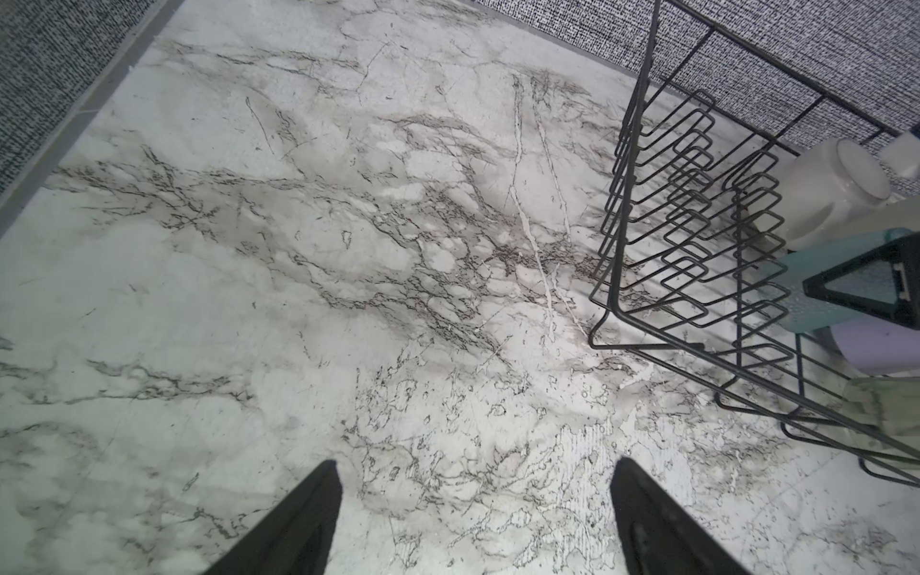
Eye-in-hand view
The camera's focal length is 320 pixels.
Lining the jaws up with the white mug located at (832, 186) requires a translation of 35.5 centimetres right and 3.7 centimetres up.
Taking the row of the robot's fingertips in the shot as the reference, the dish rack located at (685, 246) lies above it.
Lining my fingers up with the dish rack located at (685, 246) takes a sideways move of 25.2 centimetres right.
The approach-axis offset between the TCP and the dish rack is 29.6 centimetres.
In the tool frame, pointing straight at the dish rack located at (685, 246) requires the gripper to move down.
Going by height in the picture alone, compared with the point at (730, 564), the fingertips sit higher.
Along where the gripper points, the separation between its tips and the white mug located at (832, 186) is 26.0 centimetres.
